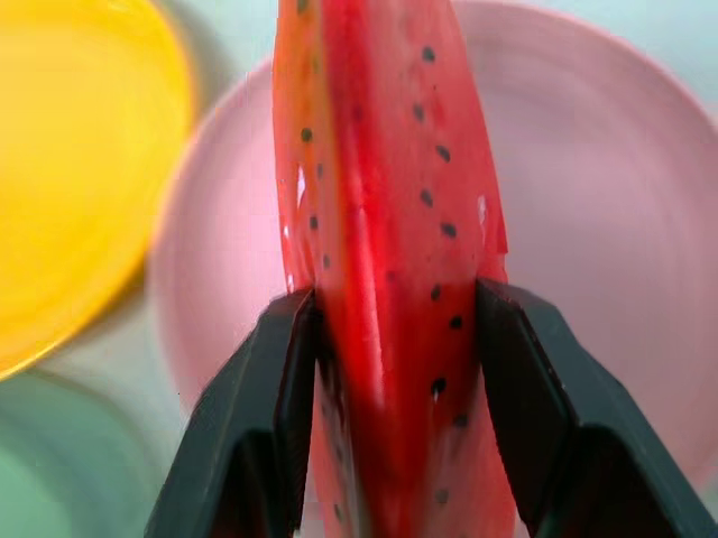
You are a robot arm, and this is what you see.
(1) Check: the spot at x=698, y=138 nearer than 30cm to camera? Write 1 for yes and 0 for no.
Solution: 1
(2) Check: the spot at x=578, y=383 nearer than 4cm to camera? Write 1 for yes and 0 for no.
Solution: 0
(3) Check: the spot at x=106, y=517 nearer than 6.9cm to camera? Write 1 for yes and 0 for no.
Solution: 0
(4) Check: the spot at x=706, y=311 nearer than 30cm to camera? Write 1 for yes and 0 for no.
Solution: 1
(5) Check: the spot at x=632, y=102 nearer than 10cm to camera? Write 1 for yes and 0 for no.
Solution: 0
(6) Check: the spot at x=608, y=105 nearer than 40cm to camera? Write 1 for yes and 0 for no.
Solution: 1
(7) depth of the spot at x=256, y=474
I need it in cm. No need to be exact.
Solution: Approximately 6cm.
